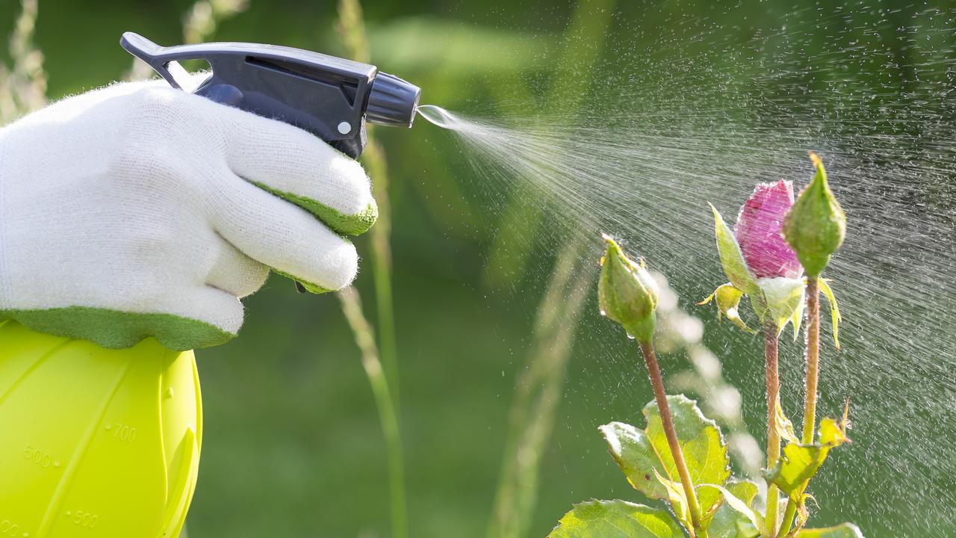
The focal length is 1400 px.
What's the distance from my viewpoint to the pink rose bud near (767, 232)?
48.8cm

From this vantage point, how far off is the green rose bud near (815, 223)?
45.1cm

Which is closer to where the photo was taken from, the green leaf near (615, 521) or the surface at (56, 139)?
the green leaf near (615, 521)

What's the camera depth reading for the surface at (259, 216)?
59.3cm

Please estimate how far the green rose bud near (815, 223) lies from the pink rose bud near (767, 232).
3.8cm

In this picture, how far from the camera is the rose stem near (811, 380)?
47.7cm

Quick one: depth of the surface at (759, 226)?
48.9cm

